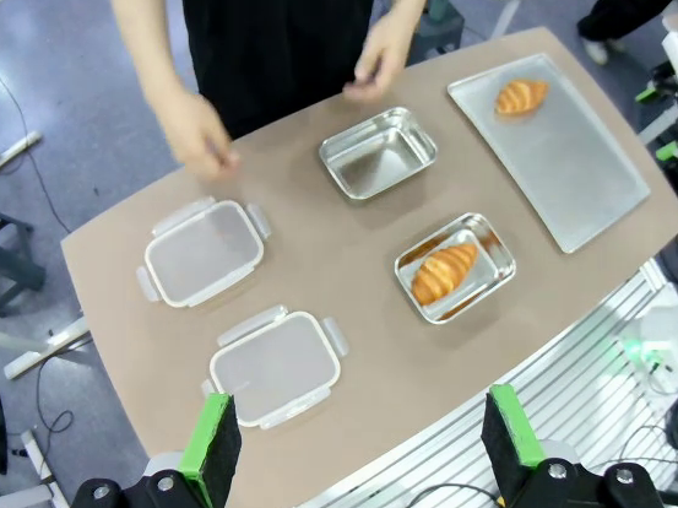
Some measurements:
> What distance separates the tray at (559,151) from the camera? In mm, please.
It's 833mm away.
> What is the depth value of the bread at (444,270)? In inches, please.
It's 27.2in away.
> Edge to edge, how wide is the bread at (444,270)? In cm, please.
Just about 6.4cm.
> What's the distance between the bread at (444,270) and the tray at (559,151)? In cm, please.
40.0cm or so.
